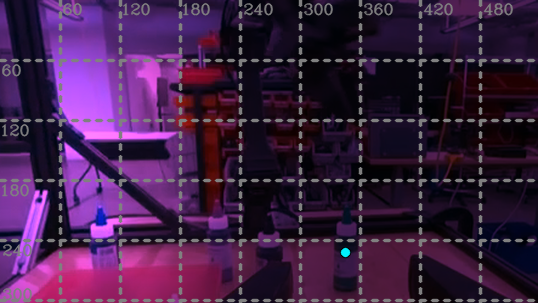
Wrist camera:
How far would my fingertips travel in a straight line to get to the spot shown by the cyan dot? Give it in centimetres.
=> 42.8 cm
